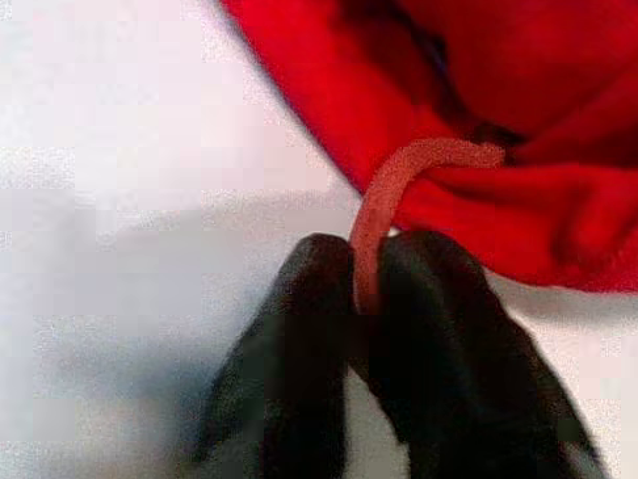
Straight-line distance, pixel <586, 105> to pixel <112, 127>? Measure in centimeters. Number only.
9.0
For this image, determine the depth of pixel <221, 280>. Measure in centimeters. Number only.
10.1
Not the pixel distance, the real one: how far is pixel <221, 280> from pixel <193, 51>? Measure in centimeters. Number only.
5.1
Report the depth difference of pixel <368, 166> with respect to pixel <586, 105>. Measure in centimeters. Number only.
2.1
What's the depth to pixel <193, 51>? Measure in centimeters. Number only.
11.3
